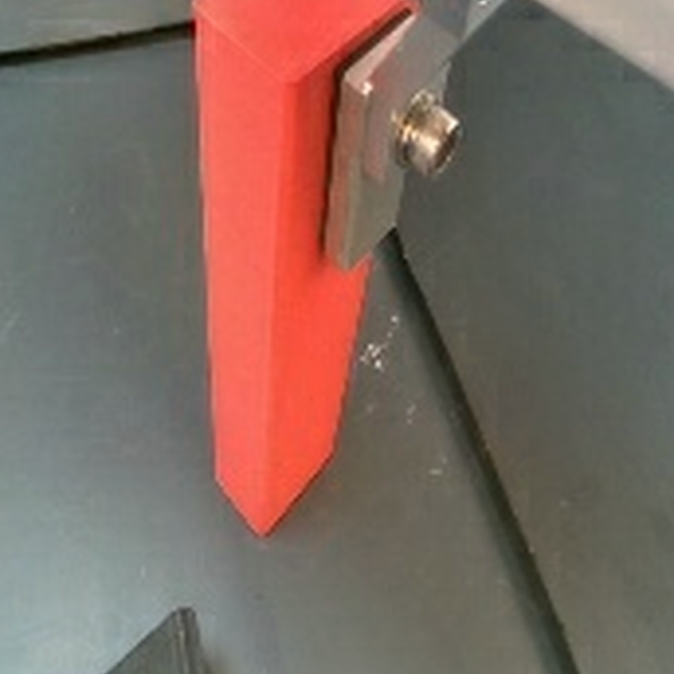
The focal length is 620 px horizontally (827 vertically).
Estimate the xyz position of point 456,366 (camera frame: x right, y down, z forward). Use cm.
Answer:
(4.7, 0.9, 25.5)

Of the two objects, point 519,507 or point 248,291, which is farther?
point 519,507

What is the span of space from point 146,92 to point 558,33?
0.660ft

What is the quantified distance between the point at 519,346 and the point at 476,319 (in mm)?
20

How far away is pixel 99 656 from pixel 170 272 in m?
0.124

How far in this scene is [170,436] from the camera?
23.5cm

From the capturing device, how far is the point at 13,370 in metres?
0.235

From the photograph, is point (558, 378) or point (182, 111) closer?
point (558, 378)

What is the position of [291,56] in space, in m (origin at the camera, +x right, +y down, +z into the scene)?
(-0.008, -0.039, 0.111)

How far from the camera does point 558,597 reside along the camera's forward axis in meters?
0.219

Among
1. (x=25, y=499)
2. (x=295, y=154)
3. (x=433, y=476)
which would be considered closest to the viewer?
(x=295, y=154)

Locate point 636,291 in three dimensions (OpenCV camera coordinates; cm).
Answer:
(10.3, -1.2, 22.3)

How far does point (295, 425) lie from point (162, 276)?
0.355ft

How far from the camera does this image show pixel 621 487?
215 millimetres

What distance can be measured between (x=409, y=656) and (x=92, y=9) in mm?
286

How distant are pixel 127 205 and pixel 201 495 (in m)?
0.117

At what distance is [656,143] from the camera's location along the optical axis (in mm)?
229

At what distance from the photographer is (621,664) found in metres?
0.206

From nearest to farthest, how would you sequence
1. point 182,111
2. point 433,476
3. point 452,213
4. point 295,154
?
1. point 295,154
2. point 433,476
3. point 452,213
4. point 182,111

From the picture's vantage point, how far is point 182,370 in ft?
0.814

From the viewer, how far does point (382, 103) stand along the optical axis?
0.376 ft

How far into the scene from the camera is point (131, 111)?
30.9 centimetres

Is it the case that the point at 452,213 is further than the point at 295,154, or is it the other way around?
the point at 452,213
